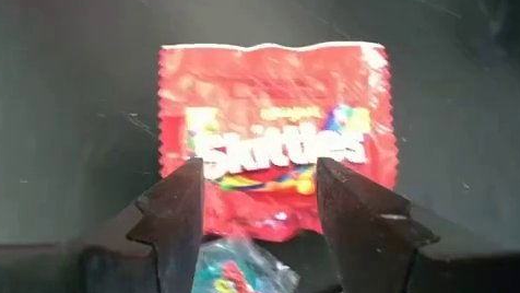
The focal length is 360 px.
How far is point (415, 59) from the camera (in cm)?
13.5
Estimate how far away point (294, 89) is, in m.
0.127
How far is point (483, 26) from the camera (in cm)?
13.7
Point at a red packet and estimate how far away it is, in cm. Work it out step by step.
Position in the image: (257, 177)
Edge pixels: (159, 144), (395, 140)
Size in the image = √((395 - 159)² + (144 - 140)²) = 236 px
True size ≈ 8.5 cm
Depth = focal length · true size / size in the image = 360 · 8.5 / 236 = 13.0 cm
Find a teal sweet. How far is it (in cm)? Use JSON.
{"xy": [234, 281], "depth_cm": 12.7}
